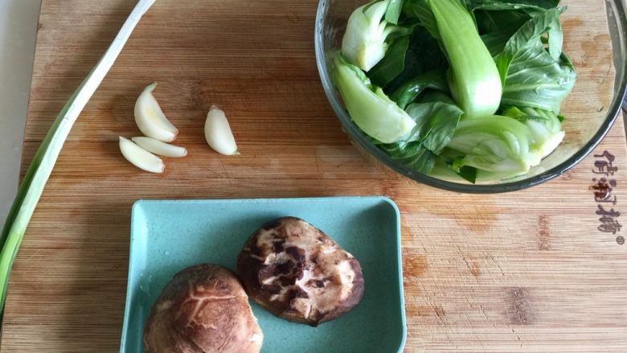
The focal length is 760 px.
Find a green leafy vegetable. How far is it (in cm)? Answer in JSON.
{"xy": [495, 145], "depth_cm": 34.0}
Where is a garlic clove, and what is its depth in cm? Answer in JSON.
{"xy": [153, 117], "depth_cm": 39.4}
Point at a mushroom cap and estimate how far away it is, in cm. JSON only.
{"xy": [300, 272], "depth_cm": 35.8}
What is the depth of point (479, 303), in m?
0.39
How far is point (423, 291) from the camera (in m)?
0.39
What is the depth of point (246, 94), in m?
0.41
